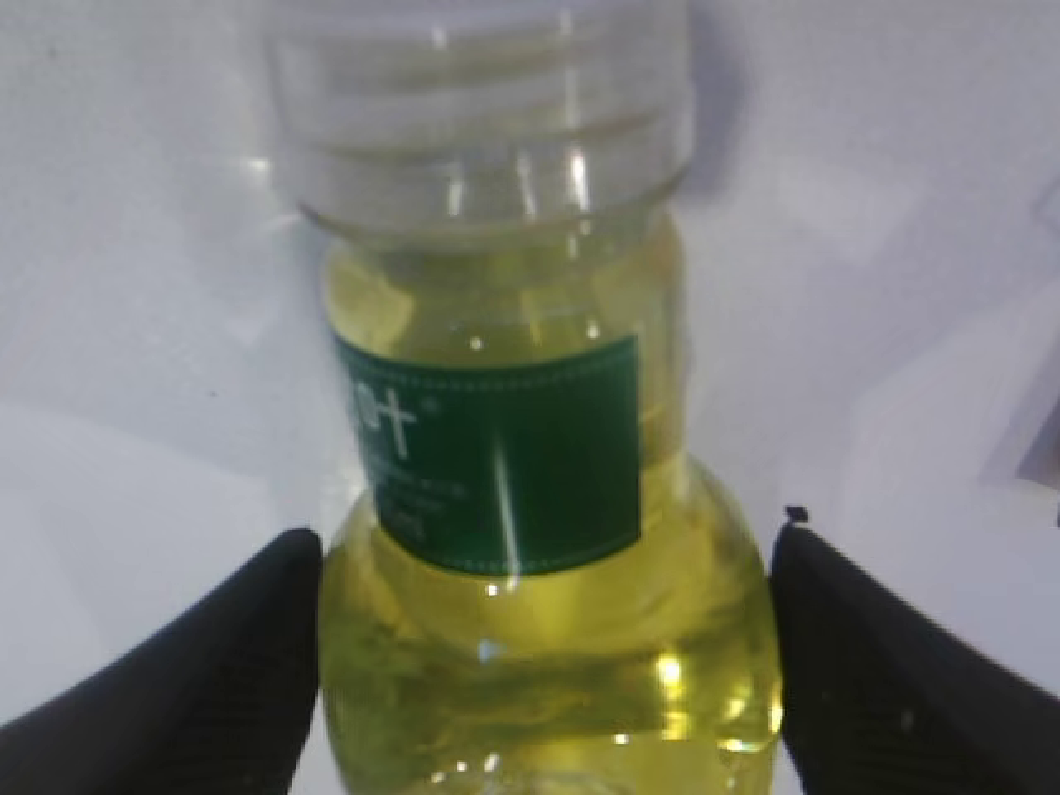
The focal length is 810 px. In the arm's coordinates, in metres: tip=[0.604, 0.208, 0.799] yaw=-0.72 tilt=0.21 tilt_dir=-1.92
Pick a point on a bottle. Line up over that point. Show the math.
Bottle: pixel (547, 611)
Spot straight below the gripper: (546, 585)
Gap right in the picture ≈ -0.002 m
Gap up in the picture ≈ 0.021 m (as if seen from straight overhead; perspective puts the point's pixel below the landing spot)
Picture right, in the arm's axes = (cos(yaw), sin(yaw)) = (cos(-0.72), sin(-0.72)) = (0.752, -0.659)
Picture up, in the arm's axes = (-sin(yaw), cos(yaw)) = (0.659, 0.752)
Move = gap right × picture right + gap up × picture up = -0.002 × (0.752, -0.659) + 0.021 × (0.659, 0.752) = (0.012, 0.017) m
New position = tip + move = (0.604, 0.208) + (0.012, 0.017) = (0.616, 0.225) m
Distance to move = √(0.012² + 0.017²) = 0.021 m
Lined up already (within 0.02 m)? 0.021 ≥ 0.02, so no
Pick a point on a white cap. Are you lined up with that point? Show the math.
White cap: pixel (436, 115)
Spot straight below the gripper: (546, 585)
Gap right in the picture ≈ -0.014 m
Gap up in the picture ≈ 0.063 m
Picture right, in the arm's axes = (cos(yaw), sin(yaw)) = (cos(-0.72), sin(-0.72)) = (0.752, -0.659)
Picture up, in the arm's axes = (-sin(yaw), cos(yaw)) = (0.659, 0.752)
Move = gap right × picture right + gap up × picture up = -0.014 × (0.752, -0.659) + 0.063 × (0.659, 0.752) = (0.031, 0.057) m
New position = tip + move = (0.604, 0.208) + (0.031, 0.057) = (0.635, 0.265) m
Distance to move = √(0.031² + 0.057²) = 0.065 m
Lined up (within 0.02 m)? 0.065 ≥ 0.02, so no
